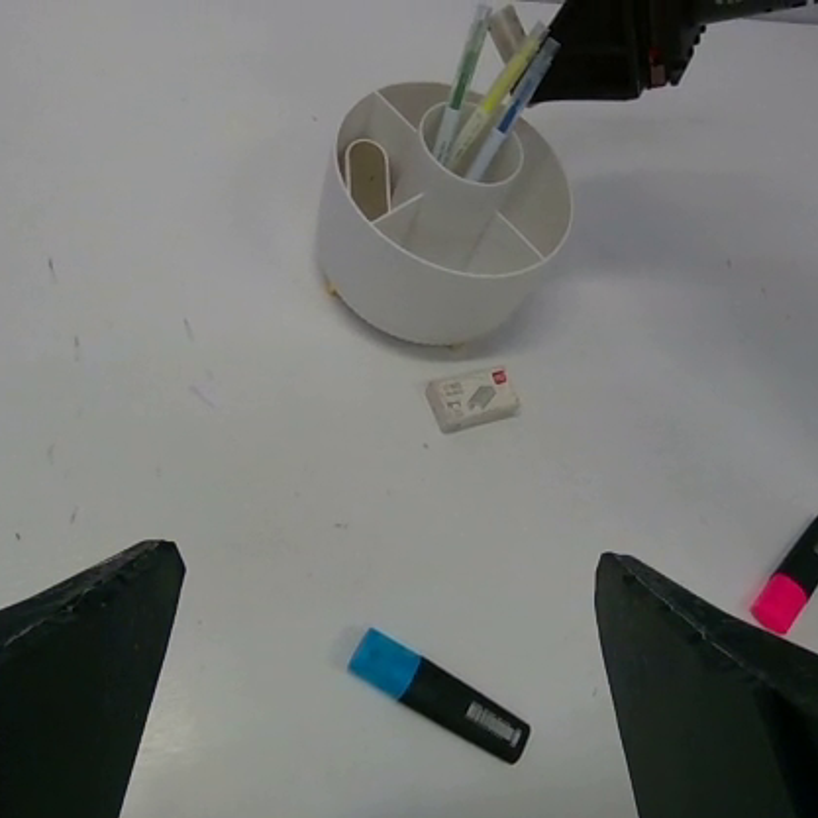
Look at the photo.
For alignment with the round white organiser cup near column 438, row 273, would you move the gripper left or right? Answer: right
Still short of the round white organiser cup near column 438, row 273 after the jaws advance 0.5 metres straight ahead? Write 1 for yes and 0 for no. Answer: 0
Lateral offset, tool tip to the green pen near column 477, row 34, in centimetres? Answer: 4 right
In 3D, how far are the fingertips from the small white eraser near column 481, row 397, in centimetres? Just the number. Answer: 35
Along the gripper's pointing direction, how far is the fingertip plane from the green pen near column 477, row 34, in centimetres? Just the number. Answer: 36
